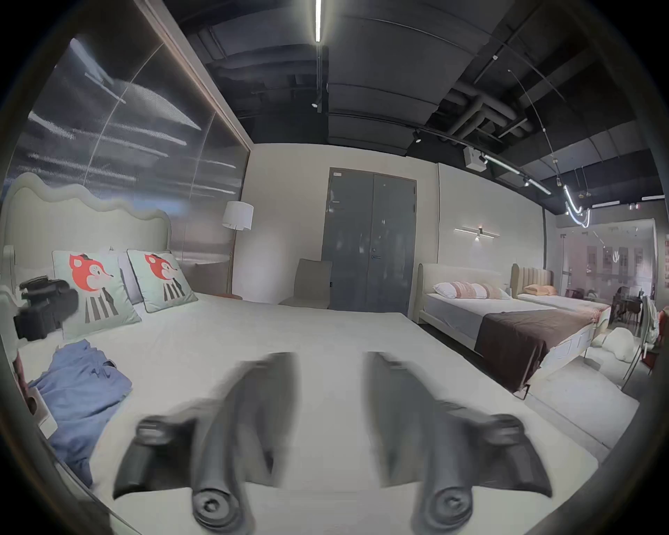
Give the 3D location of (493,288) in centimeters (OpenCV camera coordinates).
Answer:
(259.8, 32.5, 255.2)

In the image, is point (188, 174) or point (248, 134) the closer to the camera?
point (188, 174)

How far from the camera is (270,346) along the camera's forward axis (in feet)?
2.269

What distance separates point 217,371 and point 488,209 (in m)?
4.474

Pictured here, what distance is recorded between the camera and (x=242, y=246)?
2806 mm

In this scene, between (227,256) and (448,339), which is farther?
(227,256)

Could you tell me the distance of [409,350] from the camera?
73.8 centimetres

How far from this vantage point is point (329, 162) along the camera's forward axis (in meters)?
2.886

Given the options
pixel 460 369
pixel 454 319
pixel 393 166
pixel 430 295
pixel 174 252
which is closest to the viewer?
pixel 460 369

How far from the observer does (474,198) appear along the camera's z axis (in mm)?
3002

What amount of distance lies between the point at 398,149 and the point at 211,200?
292.2 centimetres

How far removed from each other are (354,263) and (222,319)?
7.503ft

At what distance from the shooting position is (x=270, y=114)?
2.807m

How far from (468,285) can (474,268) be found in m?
0.604

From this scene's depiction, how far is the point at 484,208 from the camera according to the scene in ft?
9.901

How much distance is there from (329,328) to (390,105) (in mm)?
2533

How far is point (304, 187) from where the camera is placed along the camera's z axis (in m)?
2.878

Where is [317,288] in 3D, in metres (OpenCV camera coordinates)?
(-0.169, 0.208, 2.017)

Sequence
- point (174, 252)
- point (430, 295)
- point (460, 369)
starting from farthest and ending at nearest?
point (430, 295)
point (174, 252)
point (460, 369)

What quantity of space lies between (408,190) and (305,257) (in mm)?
2009

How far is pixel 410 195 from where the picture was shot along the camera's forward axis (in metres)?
2.976

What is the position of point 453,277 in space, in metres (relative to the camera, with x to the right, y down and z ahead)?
(1.887, 0.139, 2.783)

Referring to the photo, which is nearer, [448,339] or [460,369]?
[460,369]
